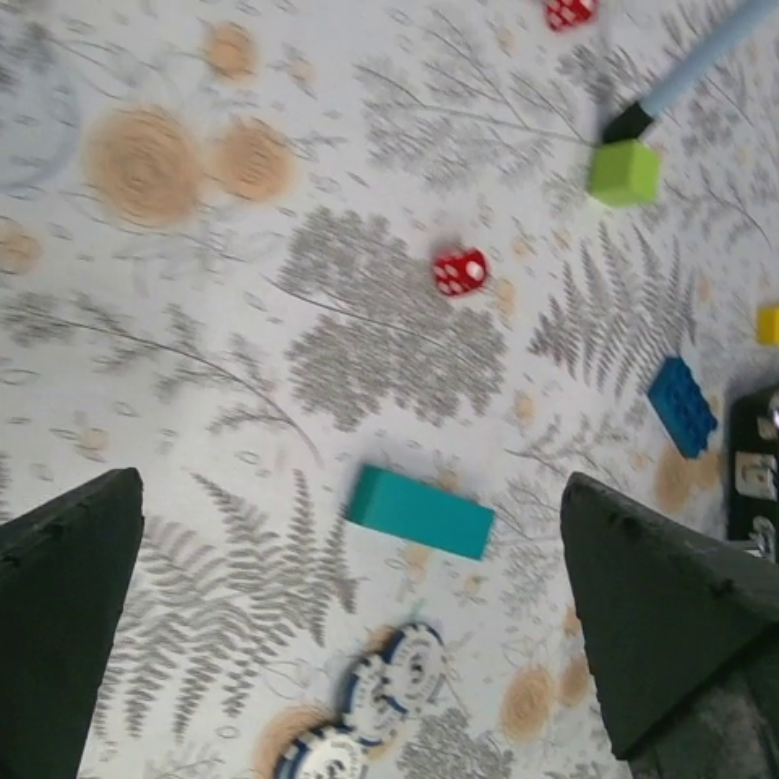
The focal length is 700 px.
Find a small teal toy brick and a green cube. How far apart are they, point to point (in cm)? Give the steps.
Small teal toy brick: at (396, 507), depth ~ 29.8 cm
Green cube: at (627, 166), depth ~ 35.3 cm
Difference across the image ~ 20.4 cm
Depth difference = 35.3 - 29.8 = 5.5 cm
Total distance = sqrt(difference across the image**2 + depth difference**2) = sqrt(20.4**2 + 5.5**2) = 21.1 cm
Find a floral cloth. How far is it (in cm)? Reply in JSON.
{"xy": [57, 223], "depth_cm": 22.2}
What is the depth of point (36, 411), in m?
0.224
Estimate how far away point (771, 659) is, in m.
0.072
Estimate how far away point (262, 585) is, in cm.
27.7
